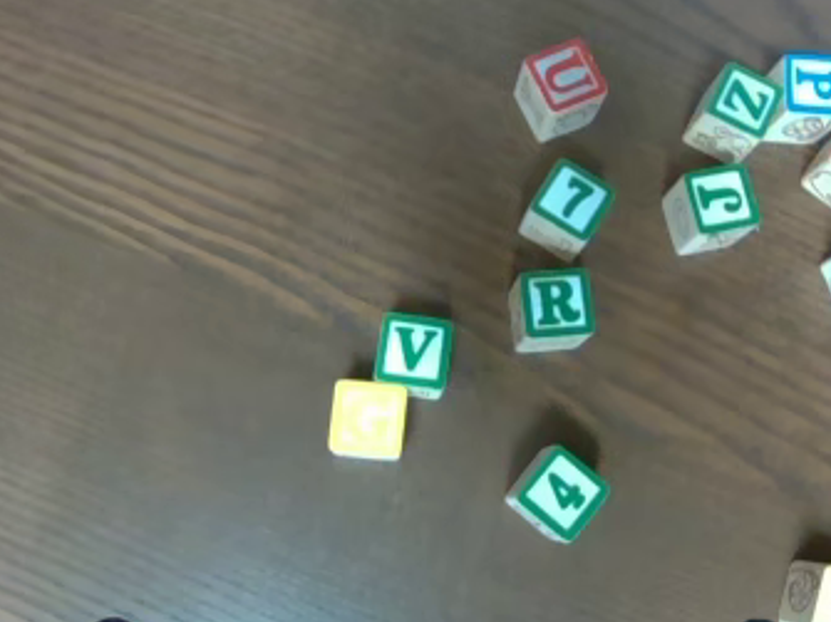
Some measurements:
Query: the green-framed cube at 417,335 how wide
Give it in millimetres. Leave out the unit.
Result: 31
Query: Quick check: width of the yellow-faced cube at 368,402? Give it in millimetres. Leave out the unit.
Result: 29
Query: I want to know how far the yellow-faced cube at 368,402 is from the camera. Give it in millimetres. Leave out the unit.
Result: 338
